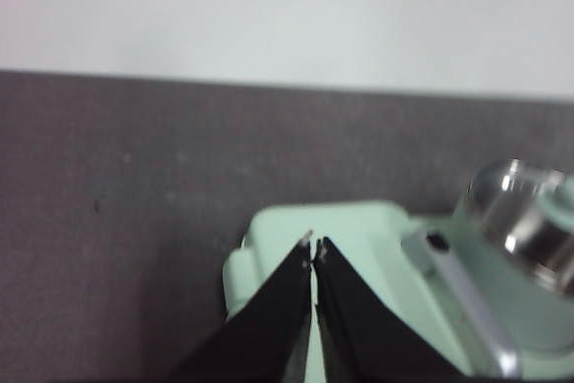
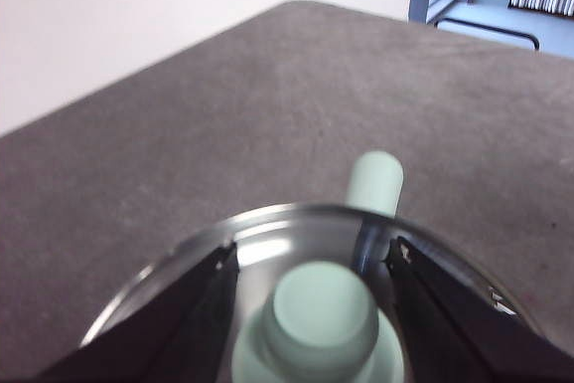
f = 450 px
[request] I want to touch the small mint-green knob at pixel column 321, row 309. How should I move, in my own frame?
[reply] right by 0.1 cm, down by 1.2 cm and back by 0.9 cm
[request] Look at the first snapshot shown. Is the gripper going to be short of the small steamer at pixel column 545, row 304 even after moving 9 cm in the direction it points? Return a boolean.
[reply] true
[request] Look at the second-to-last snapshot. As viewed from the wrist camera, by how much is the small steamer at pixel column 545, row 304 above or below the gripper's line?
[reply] down by 17.2 cm
